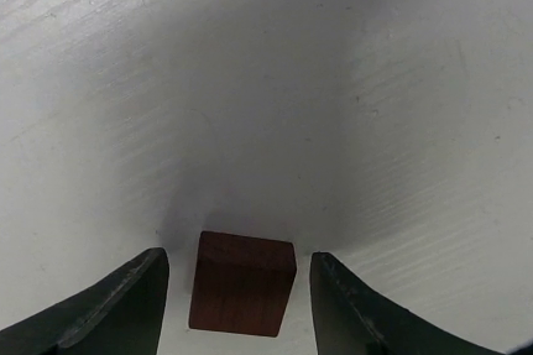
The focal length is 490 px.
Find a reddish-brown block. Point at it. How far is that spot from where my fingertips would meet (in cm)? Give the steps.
Where the fingertips would meet: pixel (238, 261), depth ≈ 14.9 cm
Reddish-brown block: pixel (245, 275), depth ≈ 14.1 cm
Ahead = object depth - fingertip depth = 14.1 - 14.9 = -0.8 cm
Right of the fingertips ≈ 0.2 cm
Down from the fingertips ≈ 0.3 cm
Straight-line distance = sqrt(ahead^2 + right^2 + down^2) = sqrt((-0.8)^2 + 0.2^2 + 0.3^2) = 0.9 cm
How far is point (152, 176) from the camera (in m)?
0.14
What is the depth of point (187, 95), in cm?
12.6
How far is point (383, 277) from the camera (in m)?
0.16
